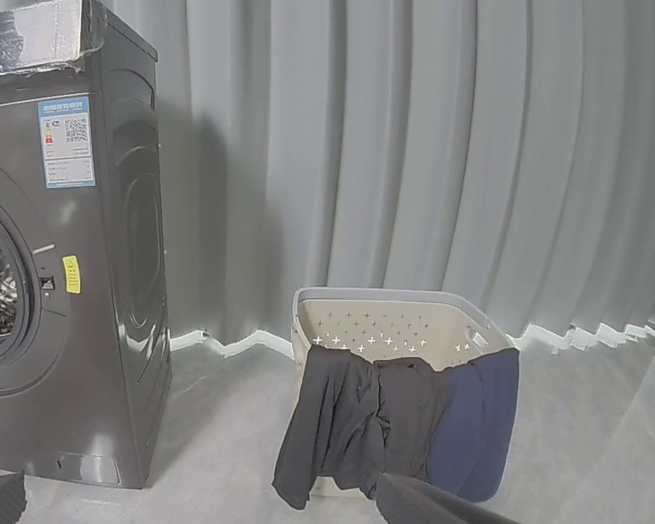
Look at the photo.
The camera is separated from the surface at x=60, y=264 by 42 centimeters.
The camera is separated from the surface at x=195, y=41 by 84 centimeters.
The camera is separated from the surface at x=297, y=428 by 56 centimeters.
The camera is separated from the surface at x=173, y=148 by 88 centimeters.
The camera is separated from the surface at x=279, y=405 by 94 centimeters.
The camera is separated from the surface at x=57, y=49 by 33 centimeters.
